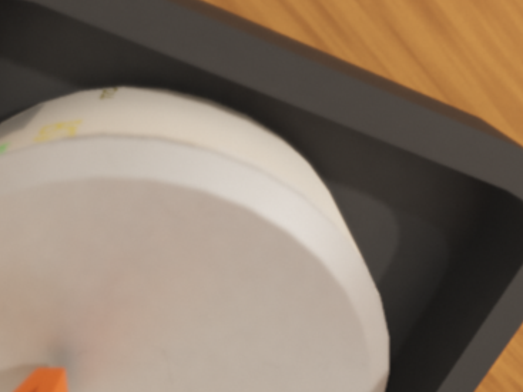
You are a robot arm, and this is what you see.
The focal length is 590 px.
What distance separates the can @ (x=140, y=311) from the camera? In millimetres, please. Just the number. 84
Is the surface at (x=243, y=72) less than 120 millimetres from the camera? Return a boolean. True
I'd like the distance from the camera to the surface at (x=107, y=140). In millimetres, please. Just the number. 77
